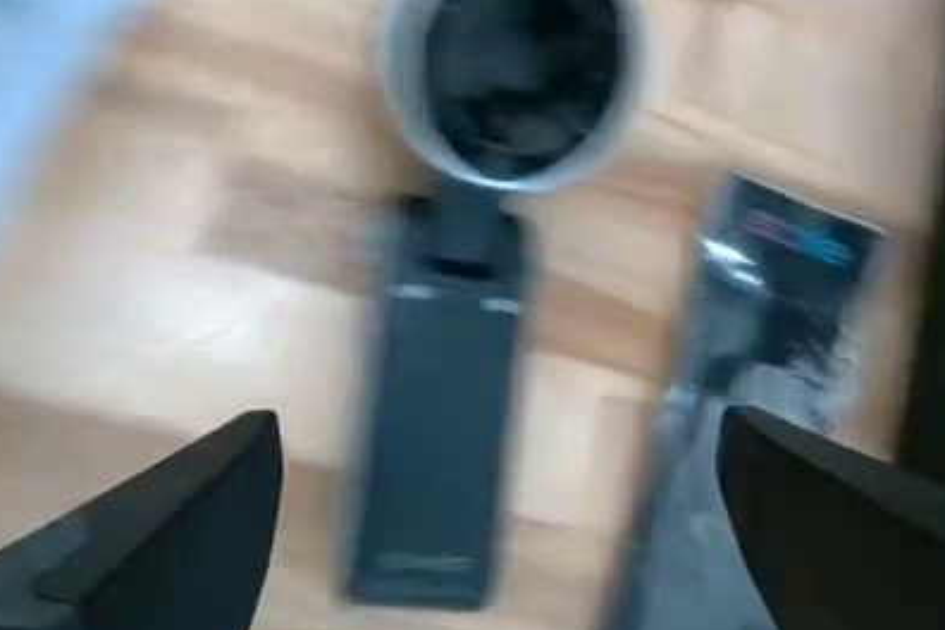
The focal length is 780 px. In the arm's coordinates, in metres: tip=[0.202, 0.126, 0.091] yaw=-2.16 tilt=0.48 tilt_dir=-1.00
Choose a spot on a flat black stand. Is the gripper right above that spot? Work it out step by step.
Flat black stand: pixel (440, 454)
Going straight down, the gripper lands at: (407, 413)
Offset right in the image ≈ 0.009 m
Offset up in the image ≈ -0.011 m
Image right, in the arm's axes = (cos(yaw), sin(yaw)) = (cos(-2.16), sin(-2.16)) = (-0.556, -0.831)
Image up, in the arm's axes = (-sin(yaw), cos(yaw)) = (0.831, -0.556)
Move = offset right × image right + offset up × image up = 0.009 × (-0.556, -0.831) + (-0.011) × (0.831, -0.556) = (-0.014, -0.001) m
Target = tip + move = (0.202, 0.126) + (-0.014, -0.001) = (0.188, 0.125) m
Distance to move = √((-0.014)² + (-0.001)²) = 0.014 m
Lined up (within 0.02 m)? 0.014 < 0.02, so yes
